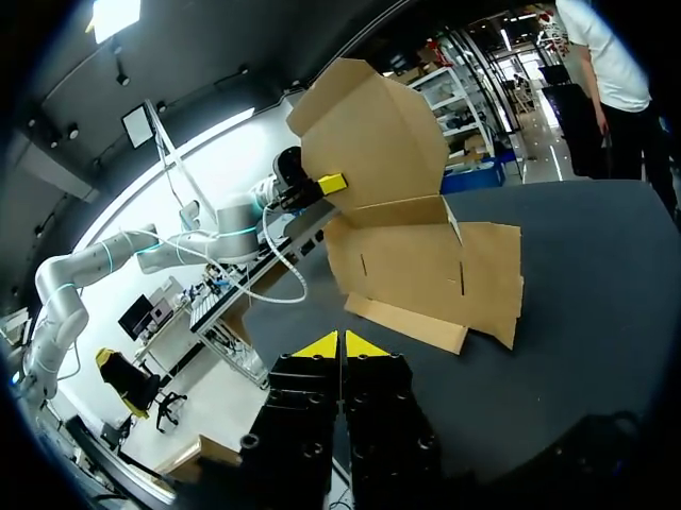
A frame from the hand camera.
[request] Between pixel (443, 99) and pixel (177, 215), which is further from where the shot was taken?
[reply] pixel (177, 215)
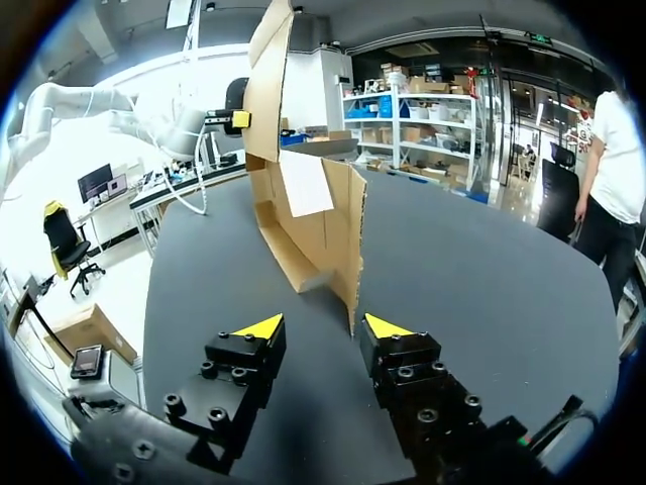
[request] Between pixel (496, 279) and pixel (324, 63), which is further from where the shot was taken?
[reply] pixel (324, 63)
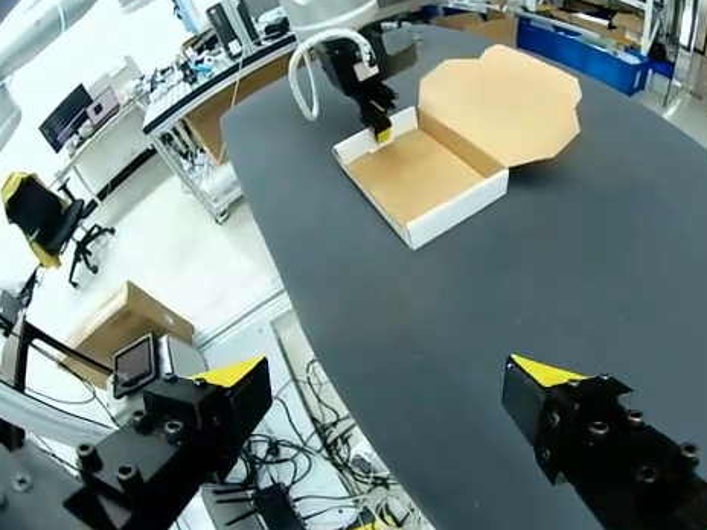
[request] Between pixel (166, 361) and pixel (127, 148), which is further from where the shot was taken?
[reply] pixel (127, 148)
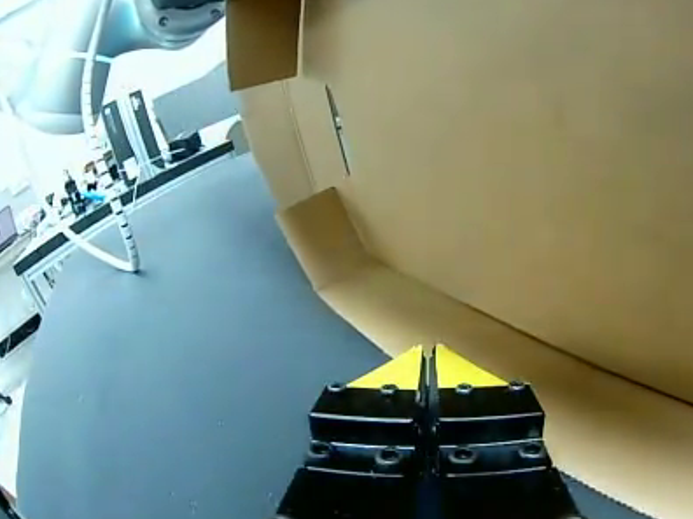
[request] Between pixel (627, 317) and pixel (226, 484), which is further from where the shot was taken?
[reply] pixel (226, 484)
